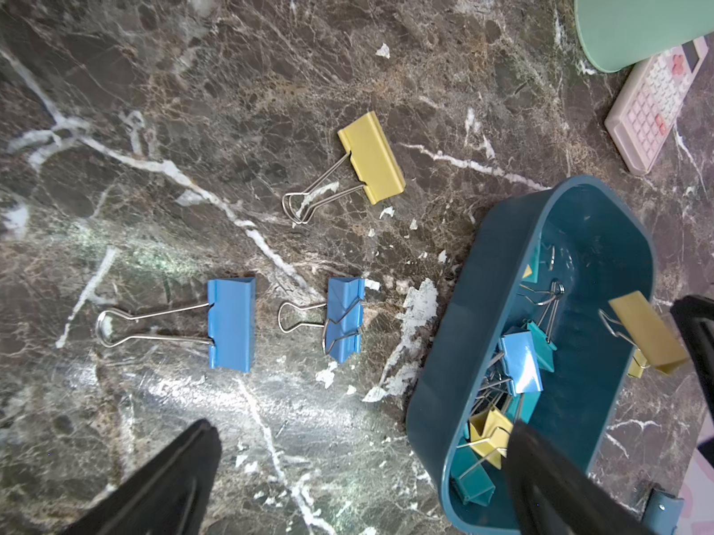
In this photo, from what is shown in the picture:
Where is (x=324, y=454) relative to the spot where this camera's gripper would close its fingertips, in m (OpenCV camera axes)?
(-0.025, 0.081, 0.130)

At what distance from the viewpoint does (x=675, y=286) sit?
405 mm

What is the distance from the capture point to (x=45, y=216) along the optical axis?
149 millimetres

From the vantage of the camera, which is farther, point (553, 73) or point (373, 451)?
point (553, 73)

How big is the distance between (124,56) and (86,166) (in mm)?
56

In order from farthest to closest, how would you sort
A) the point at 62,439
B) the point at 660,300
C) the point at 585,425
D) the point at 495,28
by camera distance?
the point at 660,300
the point at 585,425
the point at 495,28
the point at 62,439

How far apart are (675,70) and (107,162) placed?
0.510 meters

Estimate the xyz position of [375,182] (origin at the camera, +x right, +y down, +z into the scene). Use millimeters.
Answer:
(12, -54, 203)

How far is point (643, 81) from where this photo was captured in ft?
0.972

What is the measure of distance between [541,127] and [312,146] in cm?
21.7

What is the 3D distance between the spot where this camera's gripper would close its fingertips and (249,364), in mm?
106

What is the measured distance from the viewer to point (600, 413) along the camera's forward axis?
25.3cm

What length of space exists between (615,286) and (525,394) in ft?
0.406

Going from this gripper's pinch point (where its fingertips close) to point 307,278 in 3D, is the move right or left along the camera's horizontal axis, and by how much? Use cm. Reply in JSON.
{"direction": "left", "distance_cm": 3.4}

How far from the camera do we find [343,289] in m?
0.193

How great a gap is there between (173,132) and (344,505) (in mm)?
272

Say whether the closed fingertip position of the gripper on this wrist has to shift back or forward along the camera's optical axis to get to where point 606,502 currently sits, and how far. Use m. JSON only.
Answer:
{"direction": "back", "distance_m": 0.031}

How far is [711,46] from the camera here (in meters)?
0.365

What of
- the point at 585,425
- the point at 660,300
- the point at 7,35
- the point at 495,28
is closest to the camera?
the point at 7,35

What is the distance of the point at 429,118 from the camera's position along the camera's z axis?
226 mm

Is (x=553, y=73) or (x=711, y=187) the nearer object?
(x=553, y=73)

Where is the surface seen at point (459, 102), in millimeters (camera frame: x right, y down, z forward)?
(80, -121, 234)

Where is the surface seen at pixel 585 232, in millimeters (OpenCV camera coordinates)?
(205, -29, 267)

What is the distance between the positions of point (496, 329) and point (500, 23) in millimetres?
228

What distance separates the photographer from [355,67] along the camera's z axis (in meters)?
0.199

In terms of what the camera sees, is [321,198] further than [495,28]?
No

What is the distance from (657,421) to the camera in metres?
0.434
